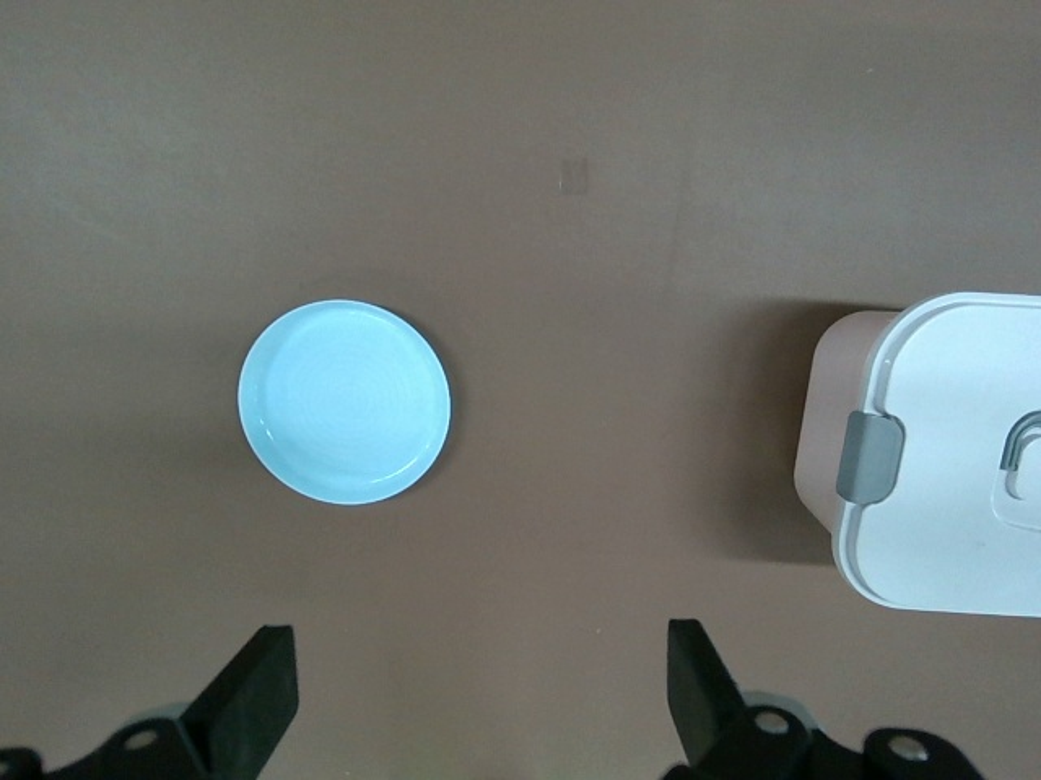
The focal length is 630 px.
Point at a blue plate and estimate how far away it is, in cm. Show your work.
Position in the image: (345, 402)
Edge pixels: (239, 403), (449, 403)
Size in pixels = 449 - 239 = 210 px
Physical size ≈ 18.6 cm
Distance from the camera = focal length × physical size / size in pixels = 630 × 18.6 / 210 = 55.8 cm
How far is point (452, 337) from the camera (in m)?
0.563
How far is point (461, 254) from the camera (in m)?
0.547
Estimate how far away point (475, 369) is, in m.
0.569
